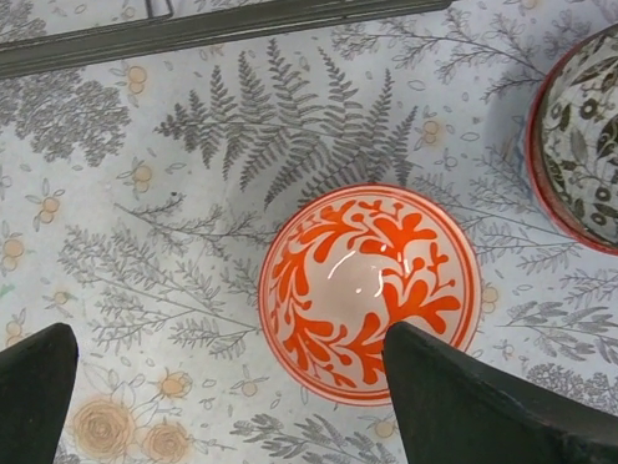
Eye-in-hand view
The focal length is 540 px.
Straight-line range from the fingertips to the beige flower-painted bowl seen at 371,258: 19 centimeters.
